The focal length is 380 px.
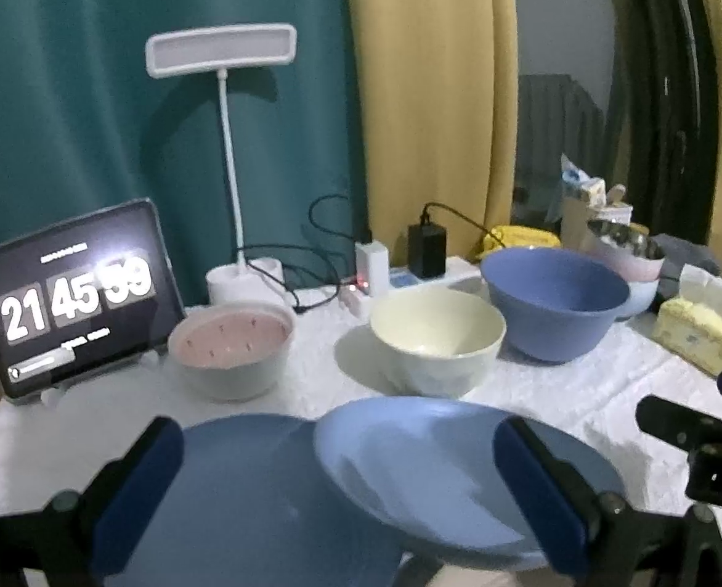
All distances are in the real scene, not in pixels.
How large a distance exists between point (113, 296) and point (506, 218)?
0.549 m

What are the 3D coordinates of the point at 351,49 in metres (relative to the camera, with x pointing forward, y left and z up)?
(0.411, 0.007, 0.312)

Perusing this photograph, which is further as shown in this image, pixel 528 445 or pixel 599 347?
pixel 599 347

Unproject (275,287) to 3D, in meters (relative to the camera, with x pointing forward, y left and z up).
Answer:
(0.437, 0.100, 0.007)

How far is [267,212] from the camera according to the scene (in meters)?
0.453

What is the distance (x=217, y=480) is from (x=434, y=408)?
0.557ft

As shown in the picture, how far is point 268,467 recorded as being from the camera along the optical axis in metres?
0.241

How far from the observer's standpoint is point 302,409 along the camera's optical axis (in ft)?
1.041

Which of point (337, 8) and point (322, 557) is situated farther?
point (337, 8)

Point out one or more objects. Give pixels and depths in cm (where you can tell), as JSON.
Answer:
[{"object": "cream bowl", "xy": [434, 343], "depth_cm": 37.8}, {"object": "desk lamp", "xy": [222, 60], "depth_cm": 31.0}, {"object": "tablet clock", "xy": [77, 303], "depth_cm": 33.3}, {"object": "pink-lined bowl", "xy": [234, 349], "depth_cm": 38.0}, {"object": "large blue bowl", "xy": [554, 303]}]

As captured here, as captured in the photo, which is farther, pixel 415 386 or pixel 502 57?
pixel 502 57

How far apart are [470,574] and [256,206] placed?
42.9cm

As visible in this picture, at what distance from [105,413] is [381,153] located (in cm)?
43.1

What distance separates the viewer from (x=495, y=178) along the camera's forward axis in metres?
0.515

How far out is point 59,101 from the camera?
11.88 inches

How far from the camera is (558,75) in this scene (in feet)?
3.077

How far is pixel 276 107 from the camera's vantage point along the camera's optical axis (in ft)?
1.331

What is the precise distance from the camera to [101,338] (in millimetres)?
345
